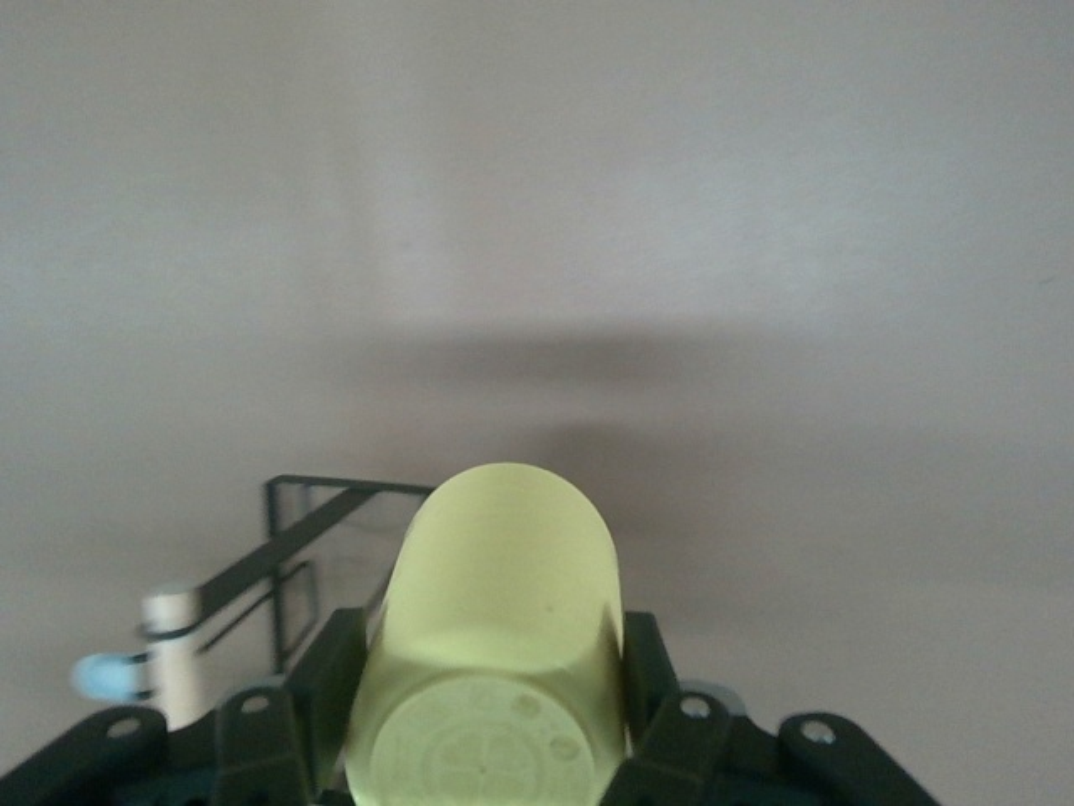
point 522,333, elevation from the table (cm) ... 0.0
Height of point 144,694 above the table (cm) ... 14.9
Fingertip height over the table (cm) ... 21.1
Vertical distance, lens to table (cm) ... 35.8
